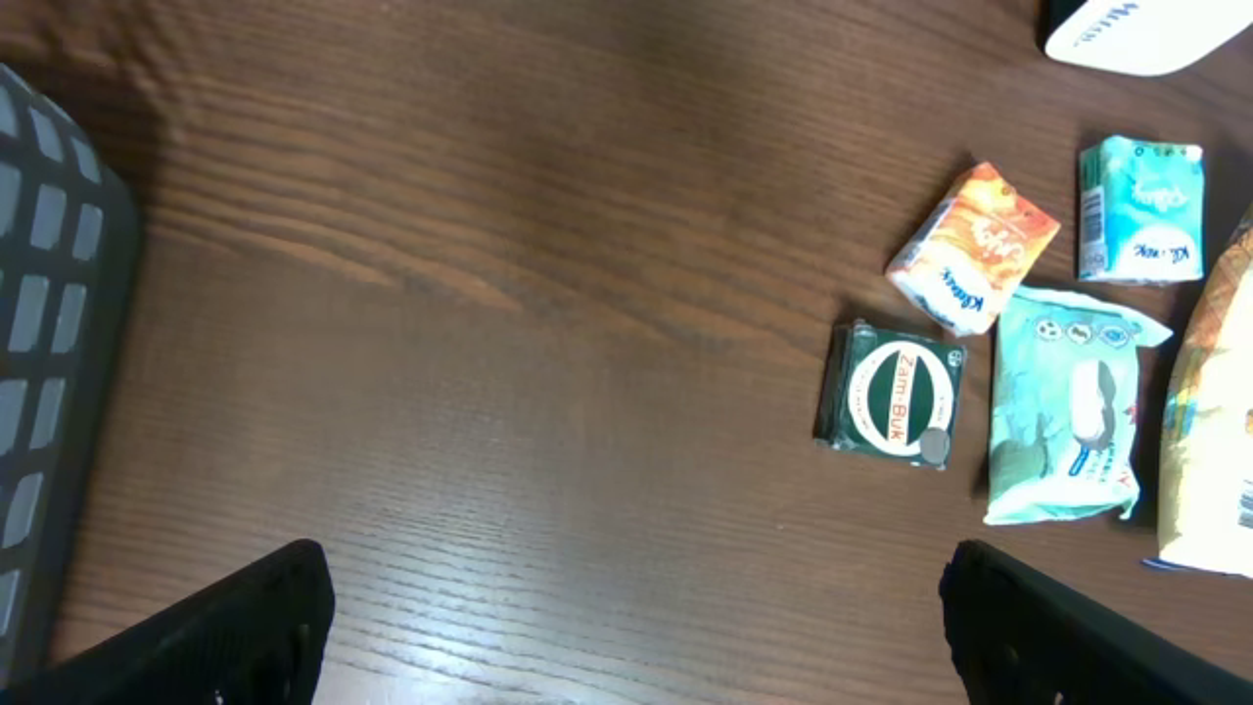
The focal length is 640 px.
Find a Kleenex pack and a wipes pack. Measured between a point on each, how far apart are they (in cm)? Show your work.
Kleenex pack: pixel (1142, 177), depth ≈ 32.9 cm
Wipes pack: pixel (1067, 339), depth ≈ 31.5 cm
Gap across the image ≈ 9.8 cm
Depth gap = 32.9 - 31.5 = 1.4 cm
Total distance = √(gap across the image² + depth gap²) = √(9.8² + 1.4²) = 9.9 cm
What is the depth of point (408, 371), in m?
0.307
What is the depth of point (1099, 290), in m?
0.355
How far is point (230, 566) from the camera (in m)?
0.291
